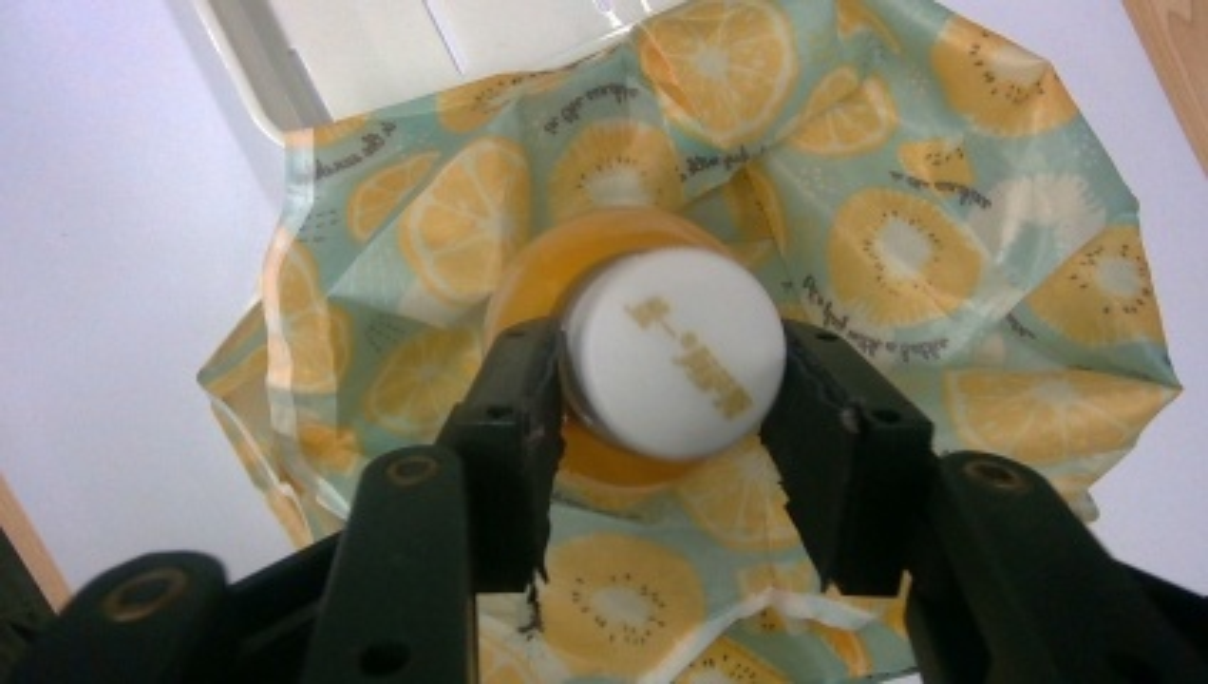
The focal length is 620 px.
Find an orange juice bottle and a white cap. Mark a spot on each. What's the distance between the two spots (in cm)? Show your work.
Orange juice bottle: at (673, 363), depth ~ 9.0 cm
White cap: at (673, 320), depth ~ 9.0 cm
Offset in the image plane ~ 0.6 cm
Depth offset = 9.0 - 9.0 = 0.0 cm
Distance = sqrt(offset in the image plane**2 + depth offset**2) = sqrt(0.6**2 + 0.0**2) = 0.6 cm
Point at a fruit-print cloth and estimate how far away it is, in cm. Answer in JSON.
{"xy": [850, 129], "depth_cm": 21.4}
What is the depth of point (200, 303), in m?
0.231
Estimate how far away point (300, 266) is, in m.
0.168
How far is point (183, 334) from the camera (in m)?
0.230
